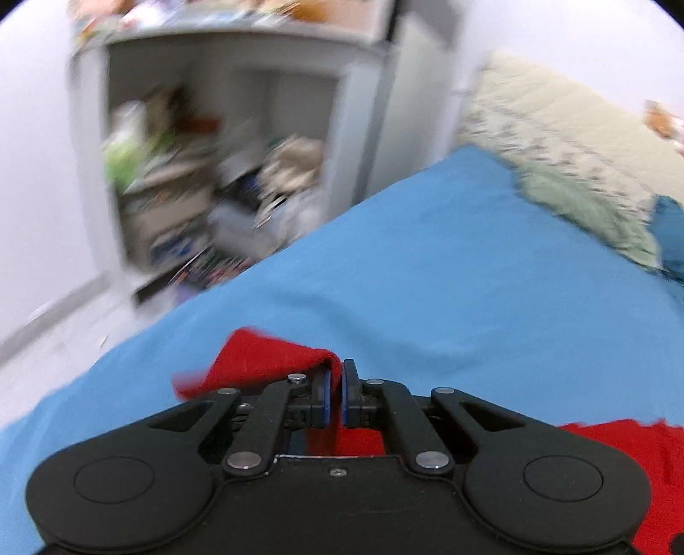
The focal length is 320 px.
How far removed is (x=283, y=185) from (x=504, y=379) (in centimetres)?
68.2

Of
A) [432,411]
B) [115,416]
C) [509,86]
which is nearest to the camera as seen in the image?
[432,411]

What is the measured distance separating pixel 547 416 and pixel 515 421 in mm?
271

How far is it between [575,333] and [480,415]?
17.43 inches

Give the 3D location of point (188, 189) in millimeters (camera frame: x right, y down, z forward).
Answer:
(-404, -293, 748)

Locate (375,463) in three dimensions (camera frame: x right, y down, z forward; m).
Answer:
(0.008, 0.035, 0.062)

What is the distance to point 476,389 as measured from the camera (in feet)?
0.925

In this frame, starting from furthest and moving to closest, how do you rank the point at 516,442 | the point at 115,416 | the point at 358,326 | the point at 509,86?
the point at 509,86 > the point at 358,326 > the point at 115,416 > the point at 516,442

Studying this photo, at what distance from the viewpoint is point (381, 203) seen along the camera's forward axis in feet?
1.727

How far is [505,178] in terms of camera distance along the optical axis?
1.010 meters

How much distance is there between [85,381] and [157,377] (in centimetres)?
6.9

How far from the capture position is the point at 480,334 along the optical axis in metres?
0.343

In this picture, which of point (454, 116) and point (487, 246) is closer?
point (487, 246)

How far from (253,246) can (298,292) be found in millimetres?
663

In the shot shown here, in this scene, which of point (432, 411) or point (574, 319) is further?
point (574, 319)

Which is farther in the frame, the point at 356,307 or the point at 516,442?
the point at 356,307

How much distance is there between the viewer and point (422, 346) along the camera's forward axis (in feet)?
1.004

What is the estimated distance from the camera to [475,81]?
47.02 inches

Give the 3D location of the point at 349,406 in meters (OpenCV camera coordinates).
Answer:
(0.003, 0.036, 0.103)

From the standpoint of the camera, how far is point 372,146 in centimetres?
93.0

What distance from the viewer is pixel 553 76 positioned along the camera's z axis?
951mm

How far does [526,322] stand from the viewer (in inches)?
15.03

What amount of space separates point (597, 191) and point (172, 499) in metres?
1.611
